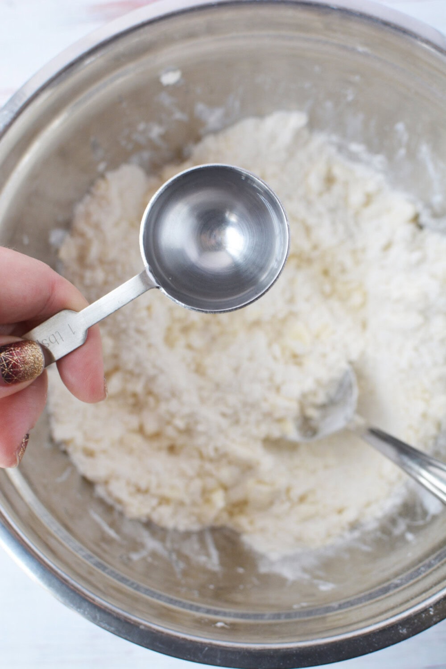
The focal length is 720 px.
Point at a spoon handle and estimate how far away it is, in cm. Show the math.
Location: (80, 322)
Endpoints: (41, 346), (151, 278)
Size in the image = sqrt((151 - 41)^2 + (346 - 278)^2) = 129 px
Real size ≈ 3.8 cm
Distance = focal length * real size / size in the image = 720 * 3.8 / 129 = 21.2 cm
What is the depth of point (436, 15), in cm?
27.2
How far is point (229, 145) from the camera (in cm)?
28.6
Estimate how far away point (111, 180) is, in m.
0.28
